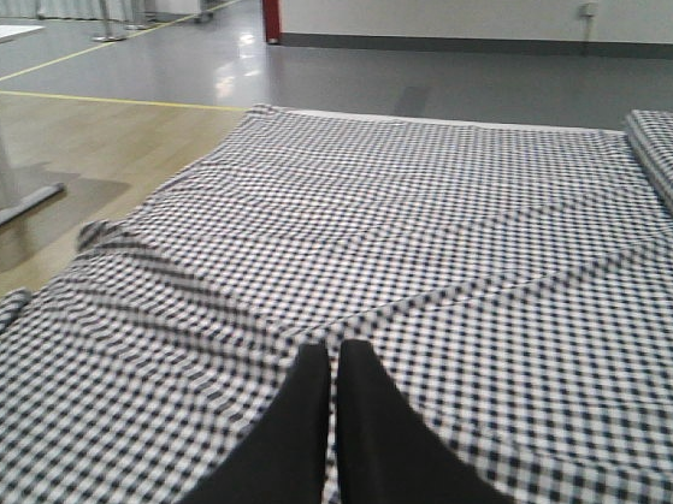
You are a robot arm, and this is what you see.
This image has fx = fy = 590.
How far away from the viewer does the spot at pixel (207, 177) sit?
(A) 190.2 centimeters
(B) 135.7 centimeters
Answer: B
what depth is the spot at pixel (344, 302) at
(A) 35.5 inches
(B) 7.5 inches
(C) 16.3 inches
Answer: A
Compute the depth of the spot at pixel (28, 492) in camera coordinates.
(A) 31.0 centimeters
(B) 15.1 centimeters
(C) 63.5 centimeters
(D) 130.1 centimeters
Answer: C
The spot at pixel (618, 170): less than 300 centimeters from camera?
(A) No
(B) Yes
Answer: B
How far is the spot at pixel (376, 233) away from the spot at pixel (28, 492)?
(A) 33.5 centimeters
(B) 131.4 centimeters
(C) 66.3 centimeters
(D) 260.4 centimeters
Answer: C
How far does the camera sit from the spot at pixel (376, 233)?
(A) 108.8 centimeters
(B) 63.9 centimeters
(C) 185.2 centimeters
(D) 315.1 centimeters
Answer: A
